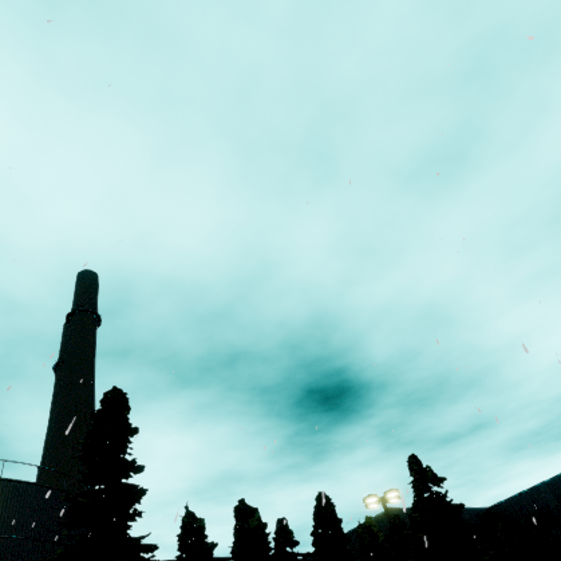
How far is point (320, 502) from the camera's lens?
3958cm

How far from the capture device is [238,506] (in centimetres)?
4099

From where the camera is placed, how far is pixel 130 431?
24140 mm

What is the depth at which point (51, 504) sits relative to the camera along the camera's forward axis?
23.2 m

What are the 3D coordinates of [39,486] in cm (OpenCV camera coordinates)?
(-1455, 1247, 2310)

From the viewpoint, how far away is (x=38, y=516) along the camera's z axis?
22.1 meters

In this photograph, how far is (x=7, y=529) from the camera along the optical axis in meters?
20.4

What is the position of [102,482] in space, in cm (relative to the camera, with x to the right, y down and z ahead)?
(-969, 1100, 2125)

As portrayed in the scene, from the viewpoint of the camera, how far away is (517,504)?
52464 millimetres

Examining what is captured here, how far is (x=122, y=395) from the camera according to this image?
2485 cm

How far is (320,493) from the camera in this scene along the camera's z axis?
1604 inches
